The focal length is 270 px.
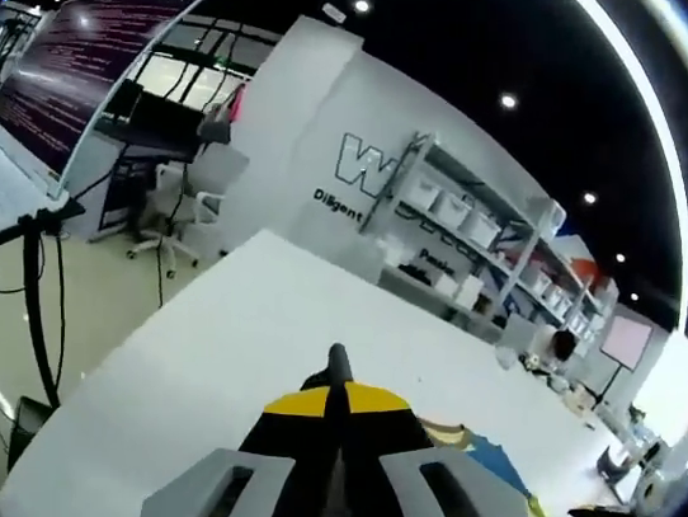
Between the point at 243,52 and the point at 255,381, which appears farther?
the point at 243,52

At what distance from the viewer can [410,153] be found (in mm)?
2506

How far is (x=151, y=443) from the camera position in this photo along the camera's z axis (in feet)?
0.459

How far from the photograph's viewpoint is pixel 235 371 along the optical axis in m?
0.288

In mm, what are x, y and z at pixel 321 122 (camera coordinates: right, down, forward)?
(-205, -1335, 2405)

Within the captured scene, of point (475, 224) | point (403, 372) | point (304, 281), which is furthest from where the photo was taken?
point (475, 224)

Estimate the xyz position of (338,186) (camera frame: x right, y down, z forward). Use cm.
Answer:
(-5.3, -71.6, 260.5)

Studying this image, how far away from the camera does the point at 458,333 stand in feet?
3.585

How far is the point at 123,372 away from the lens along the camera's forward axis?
18.1 cm

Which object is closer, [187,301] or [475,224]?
[187,301]

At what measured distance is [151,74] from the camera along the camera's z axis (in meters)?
2.261

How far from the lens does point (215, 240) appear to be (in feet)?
7.604

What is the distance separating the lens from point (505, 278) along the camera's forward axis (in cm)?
294.3

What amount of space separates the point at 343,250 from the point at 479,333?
2159 millimetres

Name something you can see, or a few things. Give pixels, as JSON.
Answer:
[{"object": "monitor", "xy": [59, 50]}]

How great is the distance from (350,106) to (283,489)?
2853 millimetres

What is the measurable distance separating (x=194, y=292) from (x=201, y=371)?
17.1cm

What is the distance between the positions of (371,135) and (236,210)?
150.9cm
